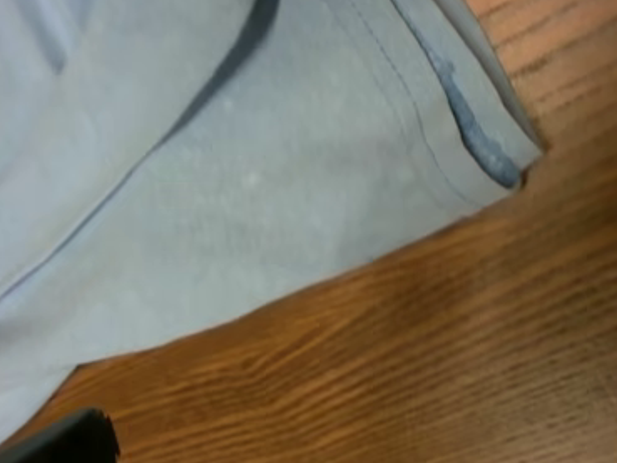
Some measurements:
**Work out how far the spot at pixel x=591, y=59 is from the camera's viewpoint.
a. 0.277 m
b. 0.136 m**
b

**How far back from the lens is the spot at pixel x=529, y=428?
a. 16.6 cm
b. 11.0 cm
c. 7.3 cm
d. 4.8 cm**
a

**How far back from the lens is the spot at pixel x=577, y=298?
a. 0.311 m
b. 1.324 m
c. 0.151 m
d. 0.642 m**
c

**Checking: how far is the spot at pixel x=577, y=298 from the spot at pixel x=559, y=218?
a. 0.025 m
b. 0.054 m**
a

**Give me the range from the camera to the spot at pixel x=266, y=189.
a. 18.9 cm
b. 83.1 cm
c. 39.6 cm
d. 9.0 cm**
a

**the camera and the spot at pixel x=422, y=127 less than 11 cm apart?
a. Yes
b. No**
b

